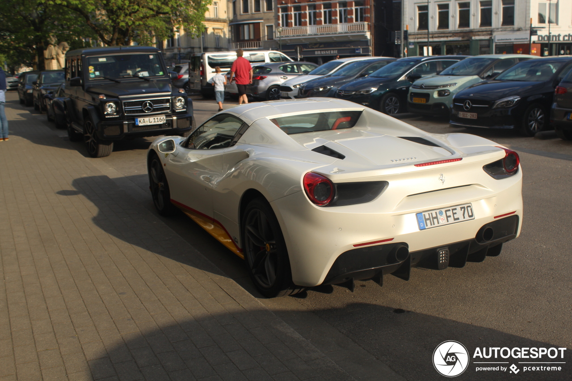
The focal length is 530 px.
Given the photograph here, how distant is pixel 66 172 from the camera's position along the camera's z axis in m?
9.31

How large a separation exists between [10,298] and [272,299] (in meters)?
2.00

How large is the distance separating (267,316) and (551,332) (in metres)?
1.82

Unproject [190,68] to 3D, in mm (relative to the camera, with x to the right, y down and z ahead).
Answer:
(-4516, -5775, 25203)

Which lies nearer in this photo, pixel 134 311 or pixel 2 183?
pixel 134 311

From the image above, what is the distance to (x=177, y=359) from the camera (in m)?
3.10

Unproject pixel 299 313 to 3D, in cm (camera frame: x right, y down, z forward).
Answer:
(10, 86, 374)

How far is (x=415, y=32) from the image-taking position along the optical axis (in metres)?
48.3

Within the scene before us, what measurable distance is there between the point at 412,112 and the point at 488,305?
11060 mm

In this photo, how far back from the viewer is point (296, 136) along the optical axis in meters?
4.54

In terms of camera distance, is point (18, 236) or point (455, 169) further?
point (18, 236)

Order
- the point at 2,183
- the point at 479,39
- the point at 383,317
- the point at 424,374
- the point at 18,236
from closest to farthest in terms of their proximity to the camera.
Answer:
the point at 424,374, the point at 383,317, the point at 18,236, the point at 2,183, the point at 479,39

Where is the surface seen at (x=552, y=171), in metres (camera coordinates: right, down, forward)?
(3.92, -0.28, 7.84)

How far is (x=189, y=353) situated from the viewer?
317cm

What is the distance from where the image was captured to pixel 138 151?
11.5m

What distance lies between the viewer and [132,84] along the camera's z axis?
10883 millimetres

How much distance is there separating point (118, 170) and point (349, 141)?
249 inches

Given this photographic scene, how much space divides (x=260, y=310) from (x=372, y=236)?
980 millimetres

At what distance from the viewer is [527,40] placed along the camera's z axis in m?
43.1

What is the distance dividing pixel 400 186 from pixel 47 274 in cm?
307

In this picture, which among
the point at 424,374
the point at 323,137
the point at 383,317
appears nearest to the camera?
the point at 424,374

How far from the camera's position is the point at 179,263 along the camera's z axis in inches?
187
